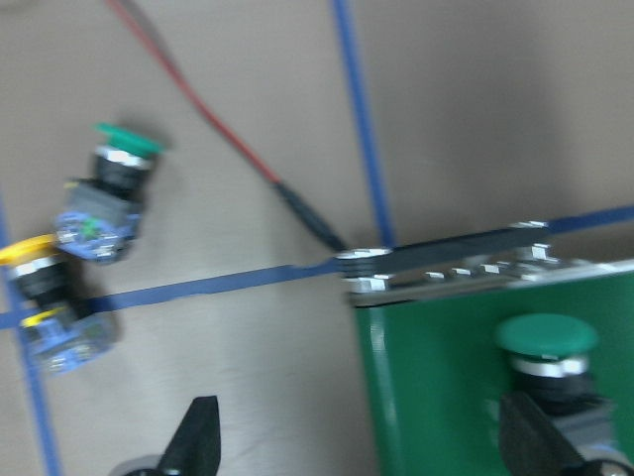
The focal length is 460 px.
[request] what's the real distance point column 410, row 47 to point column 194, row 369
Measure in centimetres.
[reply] ~24.9 cm
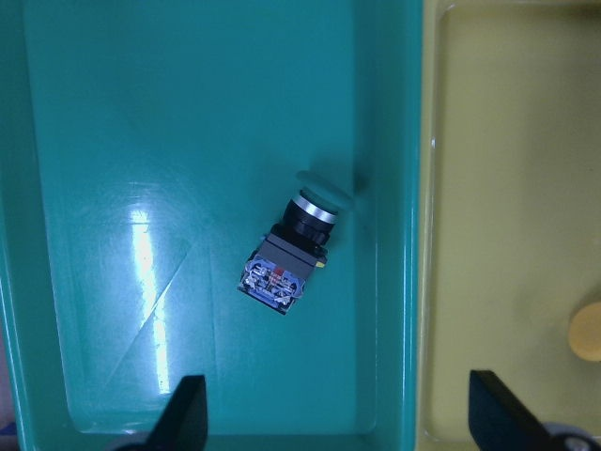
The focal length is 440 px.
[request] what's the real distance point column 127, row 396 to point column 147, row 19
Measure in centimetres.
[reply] ~24.0 cm
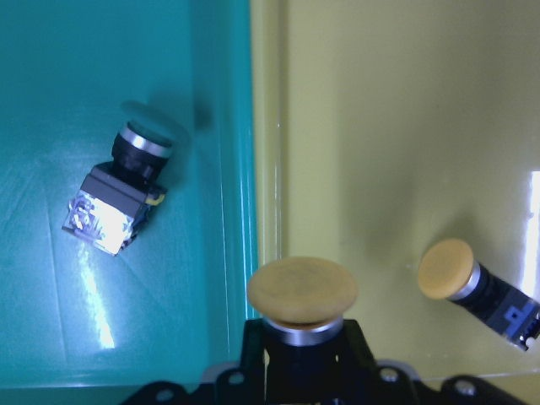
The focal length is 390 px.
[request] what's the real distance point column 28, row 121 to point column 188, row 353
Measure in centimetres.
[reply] ~17.2 cm
